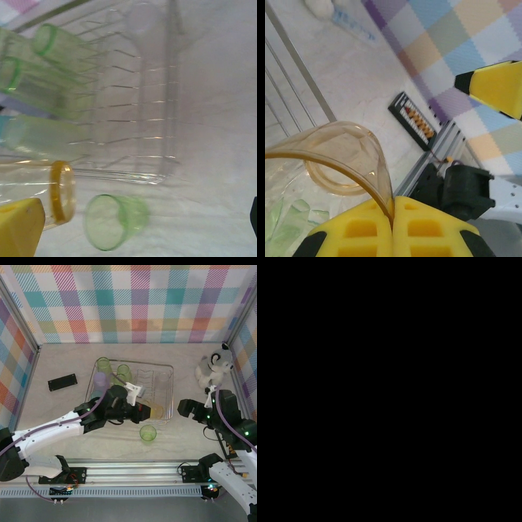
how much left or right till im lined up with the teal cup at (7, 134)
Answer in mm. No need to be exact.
left 220 millimetres
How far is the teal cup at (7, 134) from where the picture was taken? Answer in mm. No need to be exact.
roughly 333 millimetres
